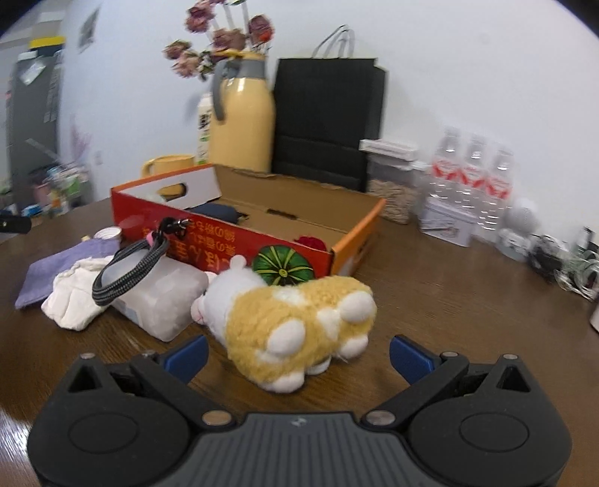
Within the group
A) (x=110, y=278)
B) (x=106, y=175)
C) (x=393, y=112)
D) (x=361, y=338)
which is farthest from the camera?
(x=106, y=175)

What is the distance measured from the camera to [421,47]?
0.439m

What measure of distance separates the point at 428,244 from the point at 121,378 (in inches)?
18.93

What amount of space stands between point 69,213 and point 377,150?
0.628 m

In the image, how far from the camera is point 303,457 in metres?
0.044

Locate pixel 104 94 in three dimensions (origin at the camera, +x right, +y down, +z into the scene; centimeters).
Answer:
(-111.0, -99.6, 104.3)

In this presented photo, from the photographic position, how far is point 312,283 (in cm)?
18.5

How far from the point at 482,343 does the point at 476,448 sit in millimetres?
254

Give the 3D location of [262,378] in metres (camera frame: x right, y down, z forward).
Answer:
(-0.021, 0.063, 0.152)

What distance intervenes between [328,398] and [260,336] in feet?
0.249

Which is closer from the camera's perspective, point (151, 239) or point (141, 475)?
point (141, 475)

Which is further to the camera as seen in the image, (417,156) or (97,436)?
(417,156)

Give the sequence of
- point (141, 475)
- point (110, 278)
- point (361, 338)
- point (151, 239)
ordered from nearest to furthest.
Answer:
point (141, 475)
point (361, 338)
point (110, 278)
point (151, 239)

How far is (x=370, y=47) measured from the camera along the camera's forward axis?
494mm

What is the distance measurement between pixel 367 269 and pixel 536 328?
0.256m

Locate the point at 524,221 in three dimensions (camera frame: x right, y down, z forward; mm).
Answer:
(470, -104, 437)

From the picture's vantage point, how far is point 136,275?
0.187 metres

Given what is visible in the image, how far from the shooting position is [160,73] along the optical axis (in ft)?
2.680

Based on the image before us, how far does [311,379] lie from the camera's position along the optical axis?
19.2cm

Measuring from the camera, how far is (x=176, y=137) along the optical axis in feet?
2.969

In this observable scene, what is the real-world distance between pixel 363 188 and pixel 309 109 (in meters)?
0.216

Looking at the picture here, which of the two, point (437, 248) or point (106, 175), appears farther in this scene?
point (106, 175)

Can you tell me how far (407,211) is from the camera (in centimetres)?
51.0
